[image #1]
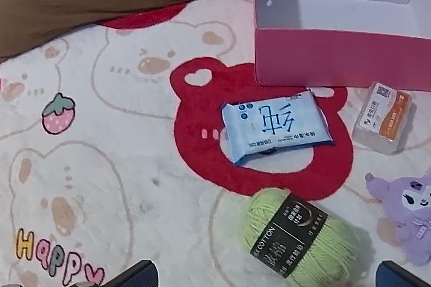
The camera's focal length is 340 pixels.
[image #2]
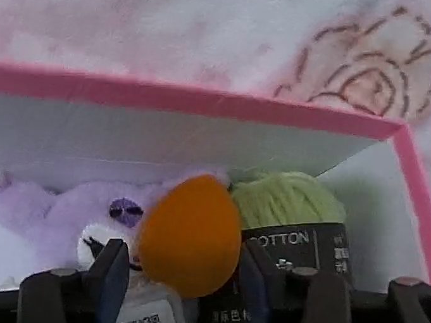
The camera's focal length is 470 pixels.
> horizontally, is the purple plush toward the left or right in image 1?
right
